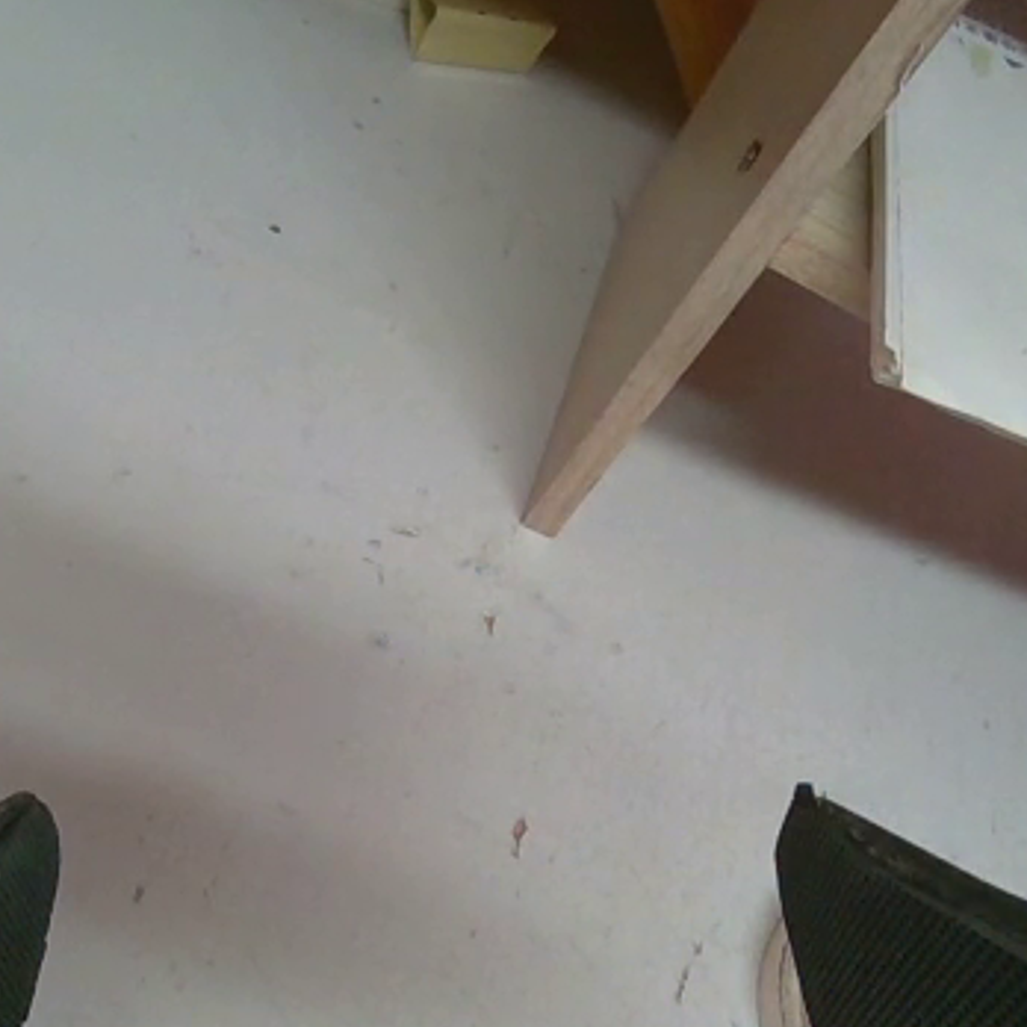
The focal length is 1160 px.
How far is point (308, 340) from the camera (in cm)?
35.2
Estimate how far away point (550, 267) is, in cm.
40.6
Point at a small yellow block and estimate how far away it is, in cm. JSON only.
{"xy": [470, 19], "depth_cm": 42.4}
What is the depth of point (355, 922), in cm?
27.5
